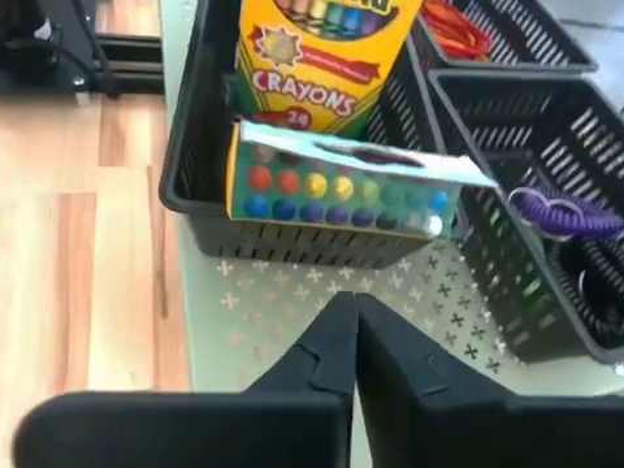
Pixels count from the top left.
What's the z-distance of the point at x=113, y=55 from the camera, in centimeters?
45.3

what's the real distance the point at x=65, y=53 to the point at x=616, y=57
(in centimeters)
343.3

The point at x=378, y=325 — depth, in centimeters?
8.3

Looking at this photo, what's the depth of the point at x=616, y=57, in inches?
108.9

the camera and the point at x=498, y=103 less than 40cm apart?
Yes

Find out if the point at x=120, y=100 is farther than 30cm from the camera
Yes

